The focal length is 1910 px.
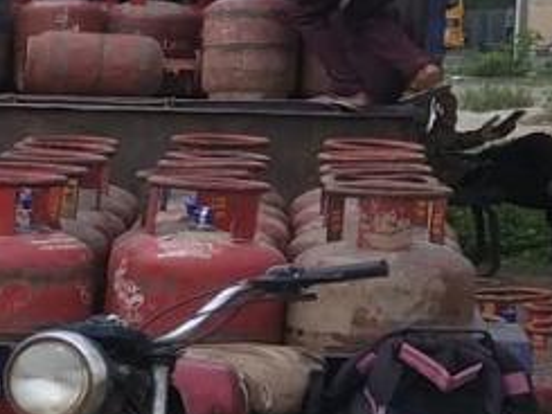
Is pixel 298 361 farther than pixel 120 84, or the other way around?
pixel 120 84

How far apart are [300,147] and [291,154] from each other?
5 cm

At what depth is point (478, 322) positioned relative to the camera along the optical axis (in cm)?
455

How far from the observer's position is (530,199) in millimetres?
10869

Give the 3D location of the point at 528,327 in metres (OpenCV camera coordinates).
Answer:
(0.76, 0.36, 5.75)

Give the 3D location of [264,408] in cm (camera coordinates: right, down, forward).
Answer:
(-2, 42, 396)

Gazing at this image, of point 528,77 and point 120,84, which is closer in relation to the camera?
point 120,84

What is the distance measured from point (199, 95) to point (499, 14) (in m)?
63.1

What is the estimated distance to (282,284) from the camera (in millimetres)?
3821

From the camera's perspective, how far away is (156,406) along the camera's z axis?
3615 mm

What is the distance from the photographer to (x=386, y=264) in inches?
159

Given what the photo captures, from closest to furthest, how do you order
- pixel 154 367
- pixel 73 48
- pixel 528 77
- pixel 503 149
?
pixel 154 367, pixel 73 48, pixel 503 149, pixel 528 77

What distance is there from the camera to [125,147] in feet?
26.1

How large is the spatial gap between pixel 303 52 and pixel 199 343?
14.1ft

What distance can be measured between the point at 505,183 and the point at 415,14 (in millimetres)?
2097

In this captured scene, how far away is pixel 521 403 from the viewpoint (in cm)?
414

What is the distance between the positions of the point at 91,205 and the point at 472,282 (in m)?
1.14

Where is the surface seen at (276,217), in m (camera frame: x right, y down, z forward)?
(0.00, 0.03, 5.20)

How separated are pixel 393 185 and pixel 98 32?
13.8 feet

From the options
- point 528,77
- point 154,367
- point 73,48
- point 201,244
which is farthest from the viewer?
point 528,77

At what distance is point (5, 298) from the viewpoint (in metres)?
4.23

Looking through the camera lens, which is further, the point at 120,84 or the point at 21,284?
the point at 120,84

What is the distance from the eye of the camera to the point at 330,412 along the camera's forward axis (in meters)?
4.09
